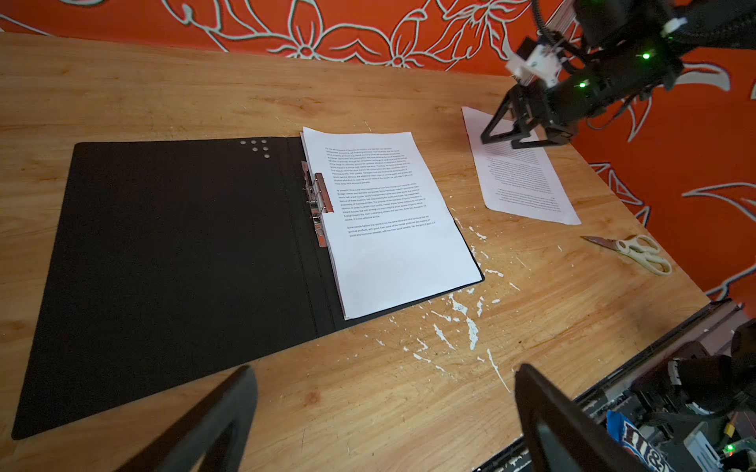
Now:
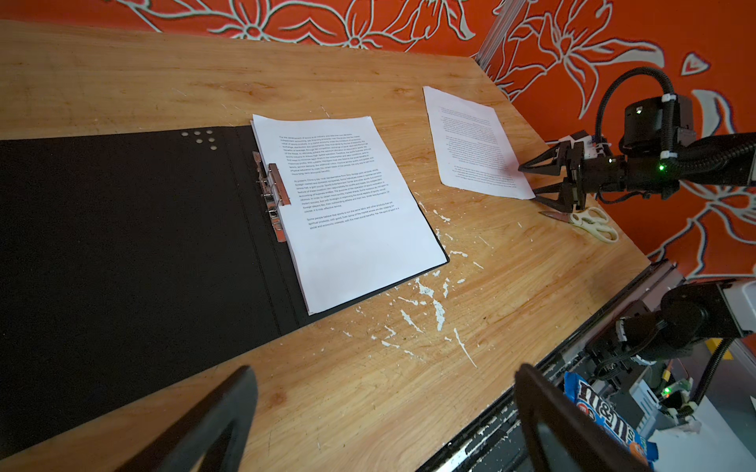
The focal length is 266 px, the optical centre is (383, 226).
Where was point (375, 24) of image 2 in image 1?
[419, 44]
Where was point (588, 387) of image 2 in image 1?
[635, 431]
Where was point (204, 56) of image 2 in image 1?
[263, 73]
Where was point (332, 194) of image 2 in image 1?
[371, 204]
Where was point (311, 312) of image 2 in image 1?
[347, 317]
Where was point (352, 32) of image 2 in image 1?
[396, 52]
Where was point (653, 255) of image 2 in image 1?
[713, 293]
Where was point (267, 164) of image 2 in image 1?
[313, 173]
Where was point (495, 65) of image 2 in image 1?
hidden
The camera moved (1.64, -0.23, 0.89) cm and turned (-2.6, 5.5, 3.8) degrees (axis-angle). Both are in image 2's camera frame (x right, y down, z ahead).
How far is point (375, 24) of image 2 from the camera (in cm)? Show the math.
Match in image 1: (419, 44)
Lens distortion: small, but non-square pixels can throw off triangulation
Depth by eye ≈ 64.7 cm
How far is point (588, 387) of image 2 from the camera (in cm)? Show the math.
Match in image 1: (635, 431)
Lens distortion: small, but non-square pixels can throw off triangulation
Depth by eye ≈ 35.5 cm
